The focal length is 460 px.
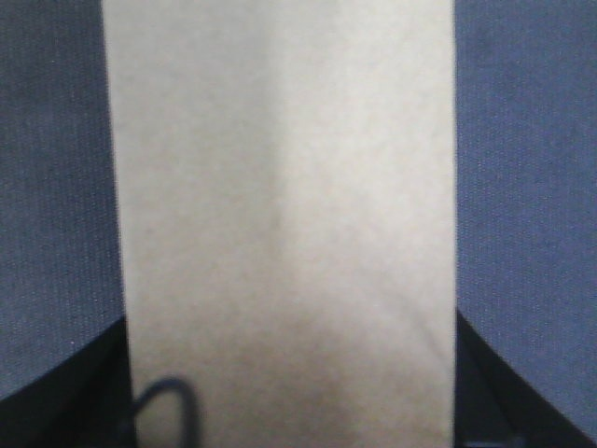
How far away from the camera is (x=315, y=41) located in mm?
74

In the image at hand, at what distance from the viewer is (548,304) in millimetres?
240

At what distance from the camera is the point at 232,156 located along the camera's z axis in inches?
2.93

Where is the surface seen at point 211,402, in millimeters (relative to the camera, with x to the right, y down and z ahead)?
(-12, 32, 74)

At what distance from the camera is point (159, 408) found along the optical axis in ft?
0.244

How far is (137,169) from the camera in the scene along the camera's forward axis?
75 mm

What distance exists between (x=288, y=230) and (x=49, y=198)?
0.159 meters

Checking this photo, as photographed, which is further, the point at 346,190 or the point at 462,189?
the point at 462,189

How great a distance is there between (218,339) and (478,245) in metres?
0.191

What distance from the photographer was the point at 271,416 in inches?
2.89

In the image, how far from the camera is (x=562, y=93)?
0.746ft

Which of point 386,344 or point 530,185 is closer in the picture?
point 386,344

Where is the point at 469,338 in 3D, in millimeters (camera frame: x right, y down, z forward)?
(36, 26, 90)

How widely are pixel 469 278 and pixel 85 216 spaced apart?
18.5cm

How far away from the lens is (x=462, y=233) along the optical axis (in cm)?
22.0

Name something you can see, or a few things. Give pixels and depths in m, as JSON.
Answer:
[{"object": "package", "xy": [281, 215], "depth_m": 0.074}]

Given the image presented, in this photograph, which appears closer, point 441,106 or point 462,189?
point 441,106
